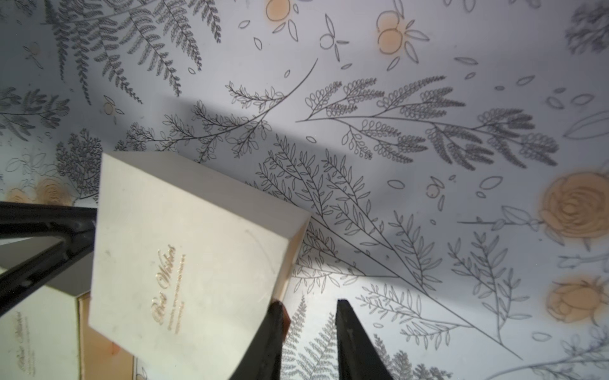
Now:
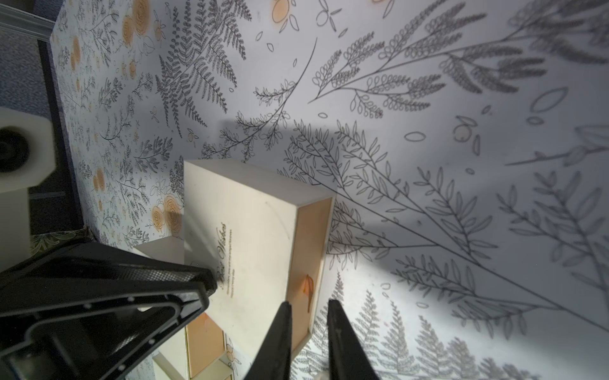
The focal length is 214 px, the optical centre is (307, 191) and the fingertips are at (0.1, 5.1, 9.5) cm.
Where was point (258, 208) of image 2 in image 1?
[233, 235]
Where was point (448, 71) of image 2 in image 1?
[431, 138]
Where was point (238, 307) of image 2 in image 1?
[186, 345]
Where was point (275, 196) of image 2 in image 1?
[262, 225]
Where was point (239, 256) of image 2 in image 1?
[194, 287]
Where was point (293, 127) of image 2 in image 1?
[274, 141]
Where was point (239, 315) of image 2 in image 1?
[188, 354]
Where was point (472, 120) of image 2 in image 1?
[441, 183]
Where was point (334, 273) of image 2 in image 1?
[298, 296]
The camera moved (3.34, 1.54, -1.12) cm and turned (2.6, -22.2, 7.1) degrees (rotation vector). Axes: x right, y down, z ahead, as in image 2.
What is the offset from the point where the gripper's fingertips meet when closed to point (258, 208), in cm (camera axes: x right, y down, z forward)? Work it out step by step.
Match in image 1: (233, 235)
Lens distortion: small
With the camera's turn undone = (233, 235) rotated by (-2.6, 22.2, -7.1) degrees = (324, 246)
Disparity in x = 324 − 258 = 66 px
Pixels from centre = 324 − 307 = 17 px
Depth = (focal length × move right − pixels from centre × move ahead) ÷ disparity = (214 × 3.34 − 17 × (-1.12)) ÷ 66 = (714.76 − (-19.04)) ÷ 66 = 733.8 ÷ 66 = 11.1 cm
Right of the camera = (x − centre x) × depth ÷ focal length = (258 − 307) × 11.1 ÷ 214 = -2.5 cm
Down from the camera = (y − centre y) × depth ÷ focal length = (208 − 191) × 11.1 ÷ 214 = 0.9 cm
From the fingertips = (right, down, depth) − fingertips = (-2.5, 0.9, 11.1) − (0.1, 5.1, 9.5) = (-2.6, -4.2, 1.6) cm
Between the fingers? no
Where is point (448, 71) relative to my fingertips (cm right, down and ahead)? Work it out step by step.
Match in image 1: (431, 138)
Lens distortion: small
With the camera's turn undone = (431, 138) rotated by (-2.6, 22.2, -7.1) degrees = (568, 102)
Disparity in x = 568 − 448 = 120 px
Pixels from centre = 568 − 307 = 261 px
Depth = (focal length × move right − pixels from centre × move ahead) ÷ disparity = (214 × 3.34 − 261 × (-1.12)) ÷ 120 = (714.76 − (-292.32)) ÷ 120 = 1007.08 ÷ 120 = 8.4 cm
Right of the camera ≈ 5.6 cm
Down from the camera ≈ -4.4 cm
From the fingertips = (right, down, depth) − fingertips = (5.6, -4.4, 8.4) − (0.1, 5.1, 9.5) = (5.5, -9.5, -1.1) cm
Between the fingers? no
